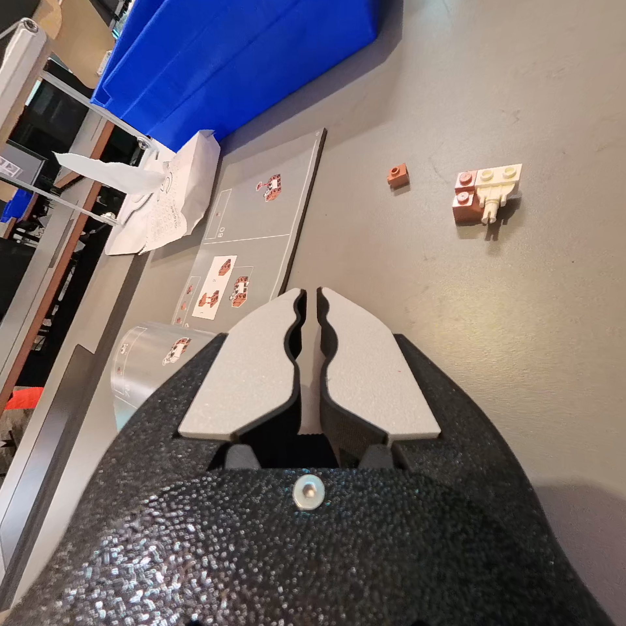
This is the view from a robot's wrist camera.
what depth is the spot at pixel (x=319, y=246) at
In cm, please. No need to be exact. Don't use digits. eighteen centimetres
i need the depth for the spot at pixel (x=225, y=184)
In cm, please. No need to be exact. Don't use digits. twenty-seven centimetres
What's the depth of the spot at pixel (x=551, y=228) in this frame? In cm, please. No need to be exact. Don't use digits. eleven centimetres
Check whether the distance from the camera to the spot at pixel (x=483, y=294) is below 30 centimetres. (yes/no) yes
